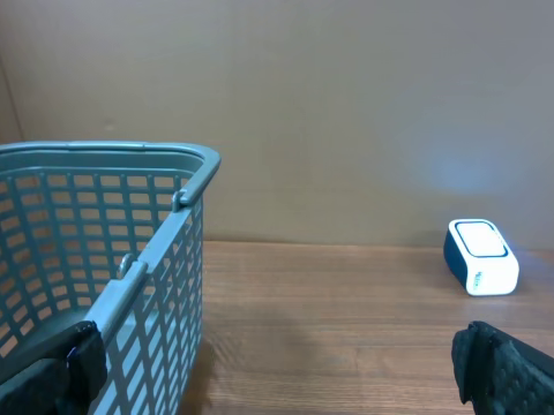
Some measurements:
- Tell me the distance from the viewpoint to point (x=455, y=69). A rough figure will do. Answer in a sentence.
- Along the camera's viewing axis, point (x=455, y=69) is 24 in out.
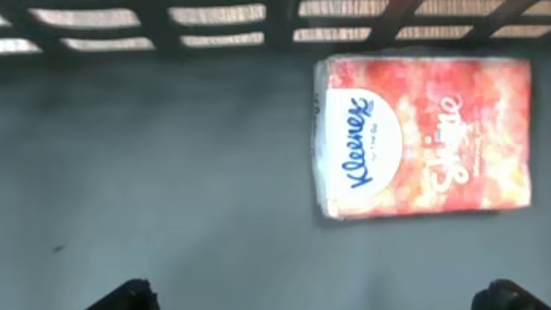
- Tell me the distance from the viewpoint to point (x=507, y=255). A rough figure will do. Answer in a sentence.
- Along the camera's viewing axis, point (x=507, y=255) is 8 in out.
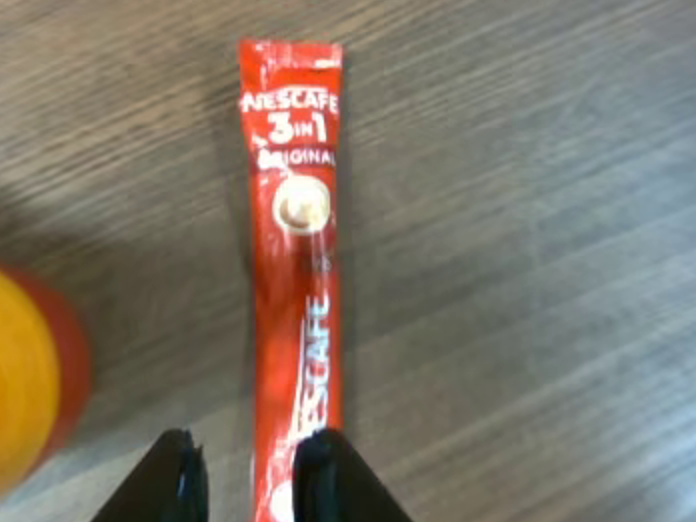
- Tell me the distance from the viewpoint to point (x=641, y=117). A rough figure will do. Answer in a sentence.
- Along the camera's viewing axis, point (x=641, y=117) is 8 in out.
